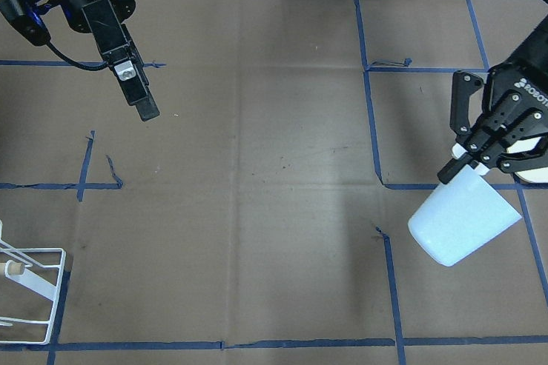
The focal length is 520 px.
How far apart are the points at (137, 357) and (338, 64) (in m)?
0.60
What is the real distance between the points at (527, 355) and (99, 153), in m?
0.73
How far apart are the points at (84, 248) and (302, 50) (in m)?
0.52
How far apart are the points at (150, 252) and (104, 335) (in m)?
0.13
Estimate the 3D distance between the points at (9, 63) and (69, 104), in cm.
15.0
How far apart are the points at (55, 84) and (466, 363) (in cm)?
81.1
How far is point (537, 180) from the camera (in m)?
0.88
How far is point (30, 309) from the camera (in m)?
0.74
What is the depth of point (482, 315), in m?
0.77
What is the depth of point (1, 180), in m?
0.84
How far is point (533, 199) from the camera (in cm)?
86.6
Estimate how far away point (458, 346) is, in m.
0.74
